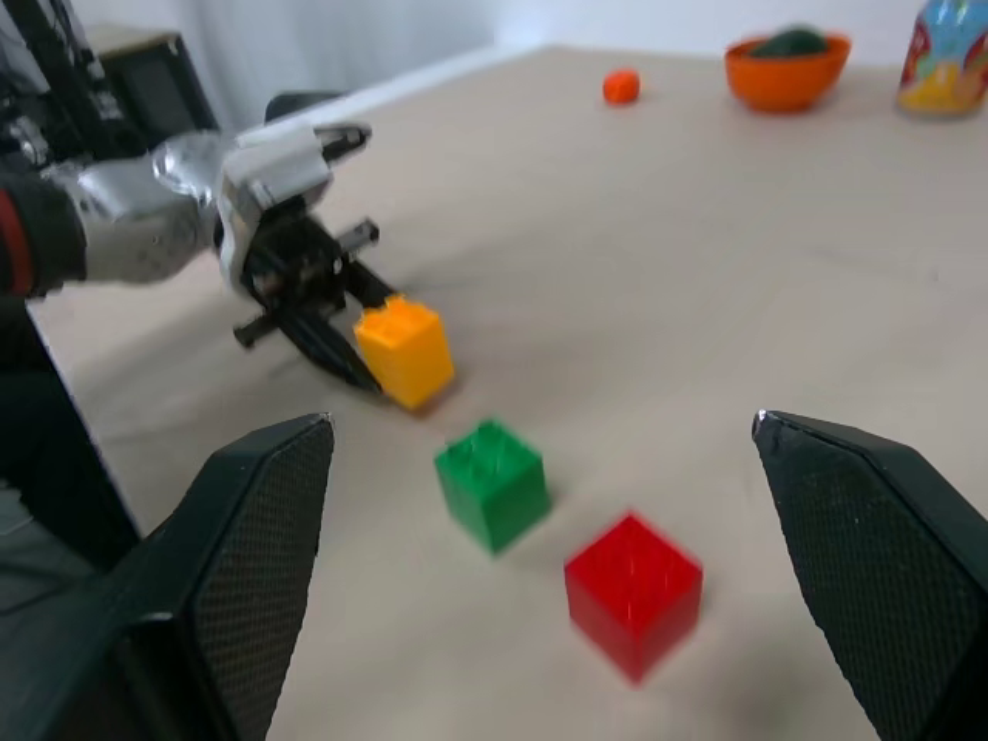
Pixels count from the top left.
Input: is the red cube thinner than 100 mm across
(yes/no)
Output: Yes
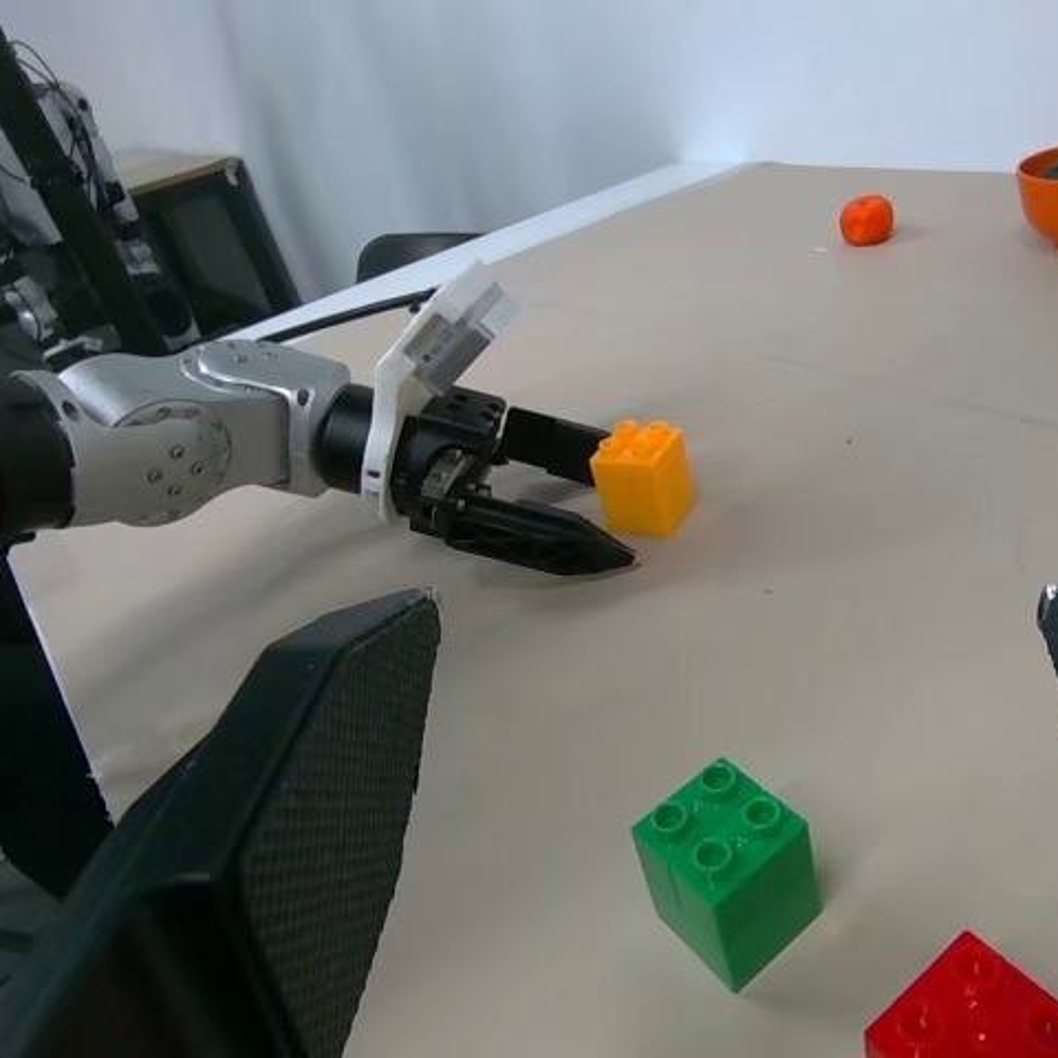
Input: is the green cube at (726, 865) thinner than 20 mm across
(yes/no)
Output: No
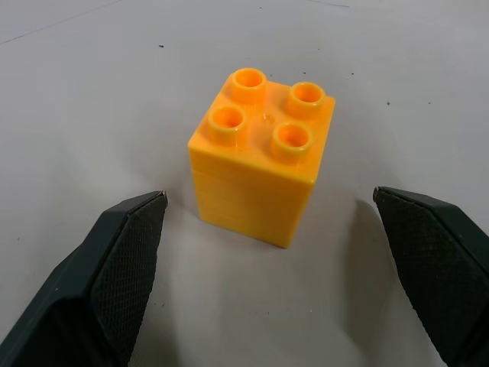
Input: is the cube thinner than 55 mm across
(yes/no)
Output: Yes
